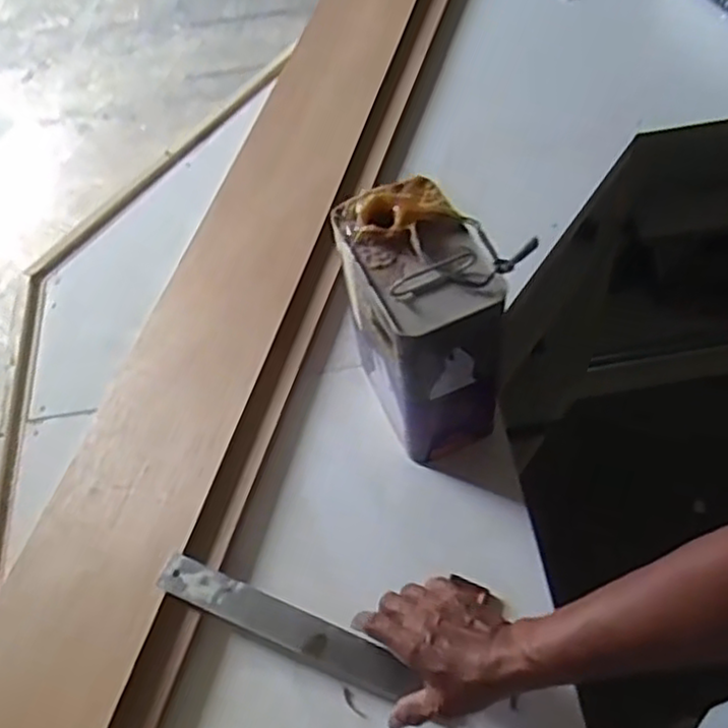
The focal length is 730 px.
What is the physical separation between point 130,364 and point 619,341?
3.680 feet

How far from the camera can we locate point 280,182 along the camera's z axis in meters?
1.128

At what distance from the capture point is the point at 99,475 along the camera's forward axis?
0.820 metres

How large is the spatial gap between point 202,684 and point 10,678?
6.87 inches

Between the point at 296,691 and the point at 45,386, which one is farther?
the point at 45,386

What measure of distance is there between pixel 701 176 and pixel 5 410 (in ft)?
3.648

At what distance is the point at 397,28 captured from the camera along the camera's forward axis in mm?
1301

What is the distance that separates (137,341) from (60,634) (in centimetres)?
36.4

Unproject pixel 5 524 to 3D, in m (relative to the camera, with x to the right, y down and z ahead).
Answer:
(-0.385, 0.172, 0.800)

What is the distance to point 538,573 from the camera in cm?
71.7

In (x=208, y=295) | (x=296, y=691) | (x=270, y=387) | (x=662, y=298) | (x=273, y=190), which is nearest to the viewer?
(x=296, y=691)

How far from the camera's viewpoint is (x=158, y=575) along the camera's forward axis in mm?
728

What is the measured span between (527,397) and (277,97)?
0.839 meters

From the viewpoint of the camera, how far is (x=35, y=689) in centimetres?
68.4

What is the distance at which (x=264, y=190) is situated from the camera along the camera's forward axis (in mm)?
1120

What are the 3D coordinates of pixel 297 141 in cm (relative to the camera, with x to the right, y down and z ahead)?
(-10.7, -35.9, 119.2)

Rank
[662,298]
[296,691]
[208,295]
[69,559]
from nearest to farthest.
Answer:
[296,691] → [69,559] → [208,295] → [662,298]

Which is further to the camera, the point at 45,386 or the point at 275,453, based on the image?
the point at 45,386

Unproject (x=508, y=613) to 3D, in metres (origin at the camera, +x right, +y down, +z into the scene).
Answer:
(0.141, 0.243, 0.702)

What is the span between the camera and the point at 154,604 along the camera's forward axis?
0.716 meters

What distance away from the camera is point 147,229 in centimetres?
103.9

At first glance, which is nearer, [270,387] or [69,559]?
[69,559]

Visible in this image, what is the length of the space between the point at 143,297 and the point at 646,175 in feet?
2.602
